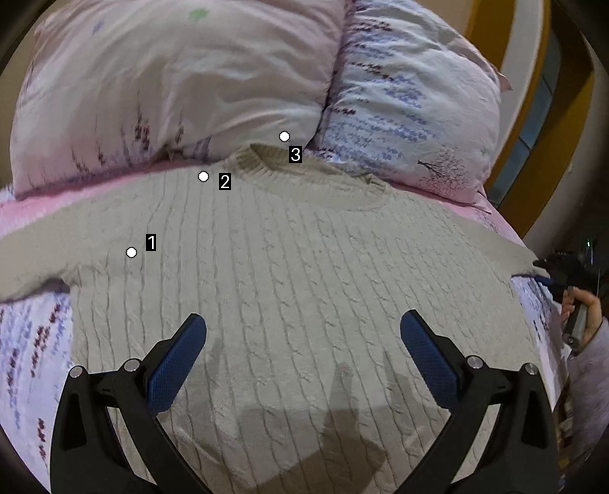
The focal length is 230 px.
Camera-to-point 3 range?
25.8 centimeters

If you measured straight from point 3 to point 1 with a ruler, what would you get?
20.7 centimeters

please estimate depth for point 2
23.8 centimeters

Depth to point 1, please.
15.1 centimeters

